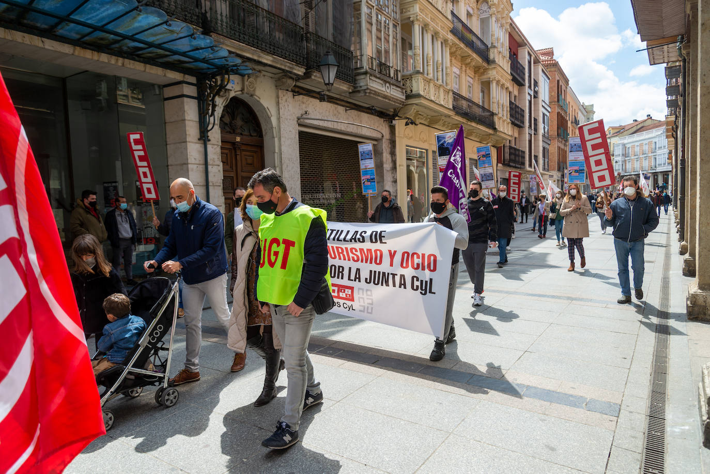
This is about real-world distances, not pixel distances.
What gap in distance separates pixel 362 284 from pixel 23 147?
4.72 m

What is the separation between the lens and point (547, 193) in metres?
19.3

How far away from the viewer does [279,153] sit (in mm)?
13164

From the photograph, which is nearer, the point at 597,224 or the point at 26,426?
the point at 26,426

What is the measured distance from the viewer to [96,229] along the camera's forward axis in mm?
8938

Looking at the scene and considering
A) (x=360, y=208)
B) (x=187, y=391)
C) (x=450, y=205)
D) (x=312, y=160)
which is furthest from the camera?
(x=360, y=208)

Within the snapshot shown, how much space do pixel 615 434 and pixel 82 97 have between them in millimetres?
11668

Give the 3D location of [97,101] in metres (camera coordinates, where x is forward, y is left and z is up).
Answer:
(10.70, 5.80, 3.06)

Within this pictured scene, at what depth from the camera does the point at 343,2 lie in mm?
15547

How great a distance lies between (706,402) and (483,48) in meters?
26.8

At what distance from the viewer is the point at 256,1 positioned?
476 inches

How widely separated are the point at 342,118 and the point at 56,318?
1544 cm

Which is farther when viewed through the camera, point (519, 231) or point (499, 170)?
point (499, 170)

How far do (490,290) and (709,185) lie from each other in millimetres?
3618

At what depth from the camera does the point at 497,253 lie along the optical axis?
13938 millimetres

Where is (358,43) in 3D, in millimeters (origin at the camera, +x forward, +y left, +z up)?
(15781, -112, 6434)

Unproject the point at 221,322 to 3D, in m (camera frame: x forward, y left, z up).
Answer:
(4.93, 1.38, -0.89)

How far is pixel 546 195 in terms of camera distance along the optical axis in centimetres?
1944

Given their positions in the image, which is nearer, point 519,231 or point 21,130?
point 21,130

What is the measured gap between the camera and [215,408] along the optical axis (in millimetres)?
3928

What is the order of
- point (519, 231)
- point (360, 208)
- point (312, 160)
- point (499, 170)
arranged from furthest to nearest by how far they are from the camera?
point (499, 170) → point (519, 231) → point (360, 208) → point (312, 160)

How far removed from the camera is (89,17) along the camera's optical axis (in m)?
7.41

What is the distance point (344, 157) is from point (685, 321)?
1297 centimetres
